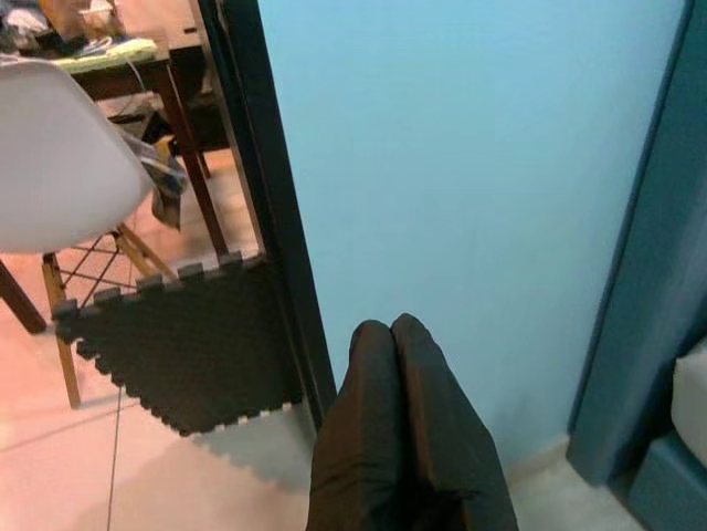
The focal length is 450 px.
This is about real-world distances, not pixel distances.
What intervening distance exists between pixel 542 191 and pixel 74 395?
3.678 ft

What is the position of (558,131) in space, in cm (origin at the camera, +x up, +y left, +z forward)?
(13.2, -20.1, 44.8)

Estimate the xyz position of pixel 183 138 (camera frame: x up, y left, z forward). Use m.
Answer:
(0.324, 0.450, 1.172)

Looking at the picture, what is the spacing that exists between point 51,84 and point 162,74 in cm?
33.2

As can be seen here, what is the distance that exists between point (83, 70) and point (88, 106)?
10.73 inches

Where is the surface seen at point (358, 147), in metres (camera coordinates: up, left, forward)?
(0.097, -0.001, 0.377)

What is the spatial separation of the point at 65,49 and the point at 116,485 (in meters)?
0.98

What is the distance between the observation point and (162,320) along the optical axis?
615 mm

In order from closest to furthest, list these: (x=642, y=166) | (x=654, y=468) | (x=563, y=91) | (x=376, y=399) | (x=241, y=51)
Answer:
(x=376, y=399)
(x=241, y=51)
(x=563, y=91)
(x=642, y=166)
(x=654, y=468)

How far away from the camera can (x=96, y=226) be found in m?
0.92

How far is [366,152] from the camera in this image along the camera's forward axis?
0.38 metres

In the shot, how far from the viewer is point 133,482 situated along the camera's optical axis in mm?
909

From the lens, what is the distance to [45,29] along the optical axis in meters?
1.06

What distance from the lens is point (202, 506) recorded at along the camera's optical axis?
0.86m

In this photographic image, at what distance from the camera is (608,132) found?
1.554 feet

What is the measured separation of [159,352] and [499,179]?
53.5 centimetres

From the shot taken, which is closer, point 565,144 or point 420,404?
point 420,404

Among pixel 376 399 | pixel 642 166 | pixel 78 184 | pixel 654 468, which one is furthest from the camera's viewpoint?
pixel 78 184

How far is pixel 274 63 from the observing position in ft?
1.04

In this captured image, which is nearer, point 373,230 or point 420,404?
point 420,404

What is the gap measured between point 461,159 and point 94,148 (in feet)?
2.45

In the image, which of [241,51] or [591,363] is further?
[591,363]

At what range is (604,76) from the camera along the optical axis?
434 mm
